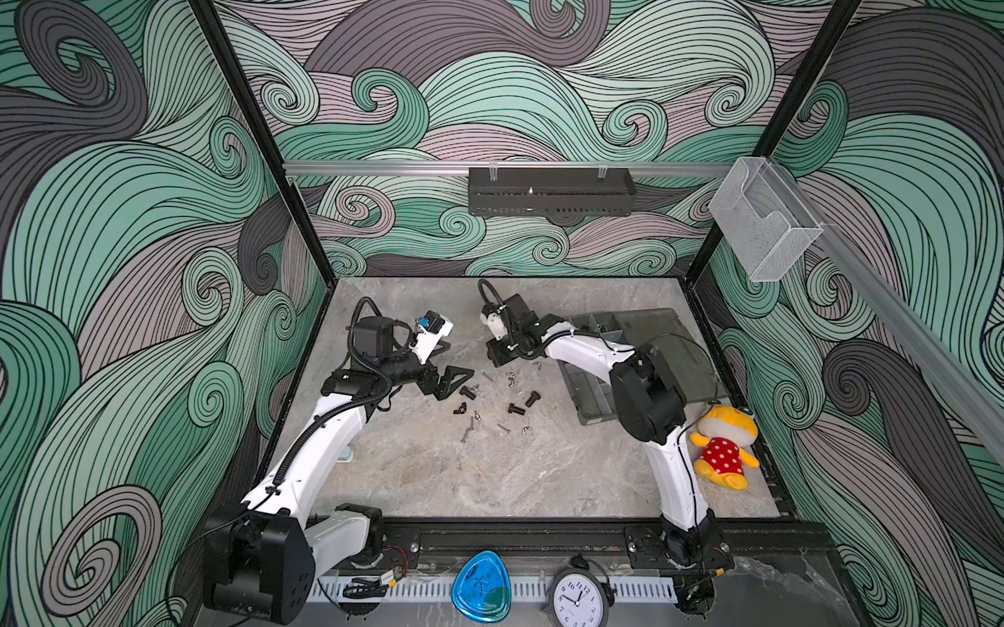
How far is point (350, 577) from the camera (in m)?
0.721
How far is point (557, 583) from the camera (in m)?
0.683
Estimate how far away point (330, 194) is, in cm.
104.8
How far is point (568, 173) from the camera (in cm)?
96.6
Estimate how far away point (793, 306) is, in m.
0.865
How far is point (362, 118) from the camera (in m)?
0.880
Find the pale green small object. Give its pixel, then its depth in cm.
(345, 456), 84.2 cm
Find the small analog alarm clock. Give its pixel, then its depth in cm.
(582, 594), 68.0 cm
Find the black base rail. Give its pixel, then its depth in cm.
(754, 545), 76.8 cm
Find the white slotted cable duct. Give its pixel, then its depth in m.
(533, 590), 0.710 m
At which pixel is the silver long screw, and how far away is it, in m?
(472, 418), 0.929 m
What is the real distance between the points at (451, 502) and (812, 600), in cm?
69.8
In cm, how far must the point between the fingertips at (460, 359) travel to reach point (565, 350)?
22.1
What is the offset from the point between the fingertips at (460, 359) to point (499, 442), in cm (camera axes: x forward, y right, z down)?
11.2, 8.2, 21.0
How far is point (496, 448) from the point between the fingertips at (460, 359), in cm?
25.7
